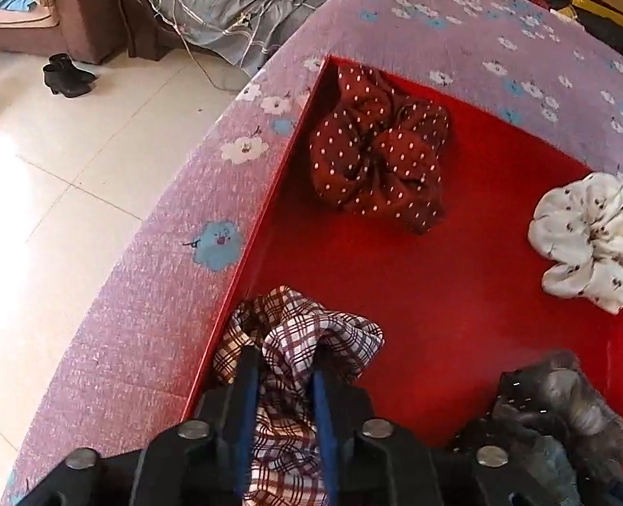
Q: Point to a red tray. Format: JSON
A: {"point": [460, 315]}
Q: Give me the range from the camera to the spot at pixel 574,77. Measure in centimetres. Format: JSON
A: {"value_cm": 33.8}
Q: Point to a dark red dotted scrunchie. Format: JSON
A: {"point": [381, 153]}
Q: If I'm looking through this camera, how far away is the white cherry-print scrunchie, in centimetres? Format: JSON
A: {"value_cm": 17.6}
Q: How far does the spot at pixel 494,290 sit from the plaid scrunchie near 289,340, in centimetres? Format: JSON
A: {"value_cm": 12.8}
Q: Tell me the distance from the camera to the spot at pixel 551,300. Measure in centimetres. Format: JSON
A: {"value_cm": 18.6}
